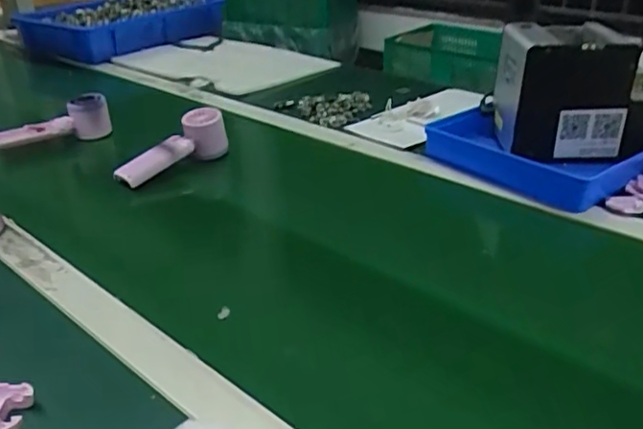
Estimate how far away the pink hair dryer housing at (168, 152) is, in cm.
79.1
